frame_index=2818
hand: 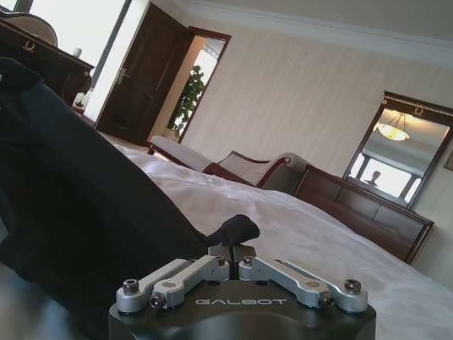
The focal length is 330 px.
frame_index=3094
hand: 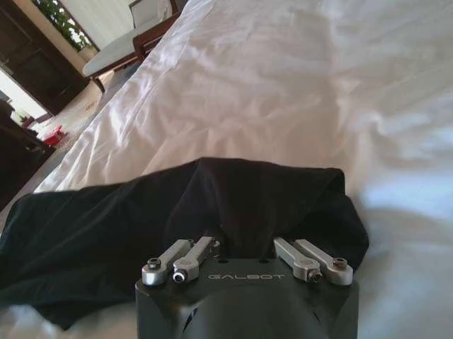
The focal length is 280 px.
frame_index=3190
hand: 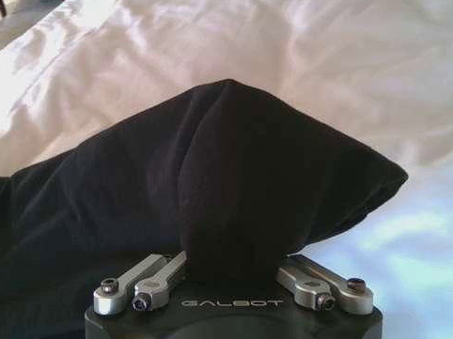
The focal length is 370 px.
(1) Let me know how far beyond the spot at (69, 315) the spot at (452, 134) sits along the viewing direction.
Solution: 0.08 m
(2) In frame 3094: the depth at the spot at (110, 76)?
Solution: 4.17 m
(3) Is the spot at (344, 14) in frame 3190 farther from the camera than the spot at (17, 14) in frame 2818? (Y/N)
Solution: N
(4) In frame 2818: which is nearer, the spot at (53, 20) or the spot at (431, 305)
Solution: the spot at (431, 305)
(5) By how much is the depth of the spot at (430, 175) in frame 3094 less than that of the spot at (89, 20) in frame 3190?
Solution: 0.53 m
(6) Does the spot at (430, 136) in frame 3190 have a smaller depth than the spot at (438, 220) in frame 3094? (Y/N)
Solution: N
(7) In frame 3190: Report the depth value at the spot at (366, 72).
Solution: 0.43 m
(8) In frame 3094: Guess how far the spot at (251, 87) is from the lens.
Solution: 0.46 m
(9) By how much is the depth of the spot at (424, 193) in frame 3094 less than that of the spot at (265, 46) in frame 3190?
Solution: 0.30 m
